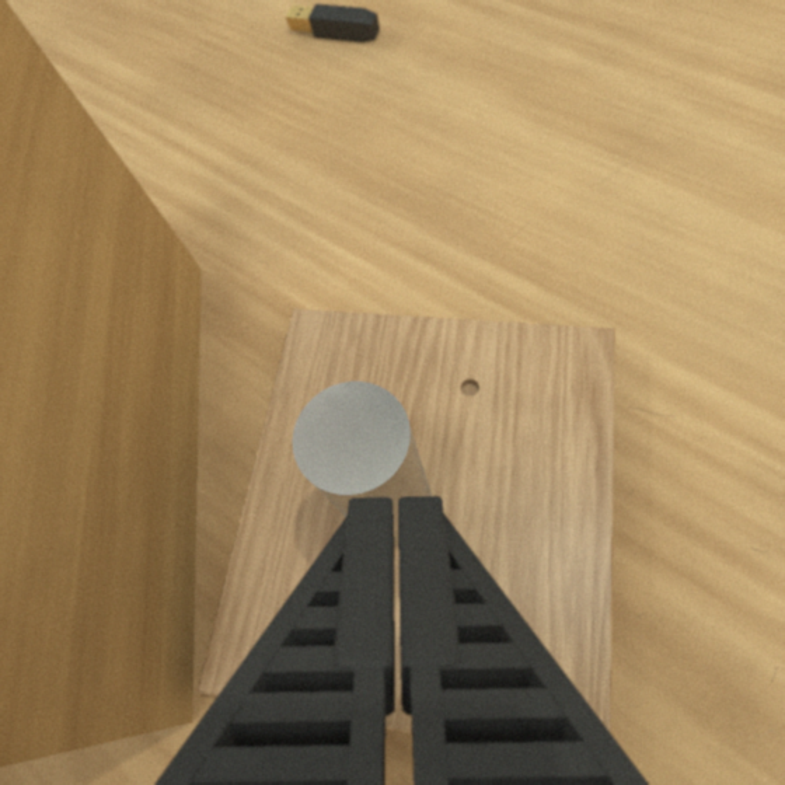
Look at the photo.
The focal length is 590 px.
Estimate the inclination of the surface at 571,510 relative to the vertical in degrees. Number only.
90
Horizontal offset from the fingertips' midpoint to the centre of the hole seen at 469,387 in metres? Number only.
0.06
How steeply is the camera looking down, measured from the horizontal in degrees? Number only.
65
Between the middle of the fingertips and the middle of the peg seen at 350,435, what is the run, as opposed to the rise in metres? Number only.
0.02
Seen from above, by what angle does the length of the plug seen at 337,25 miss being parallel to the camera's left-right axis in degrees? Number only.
19
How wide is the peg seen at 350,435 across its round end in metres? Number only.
0.02
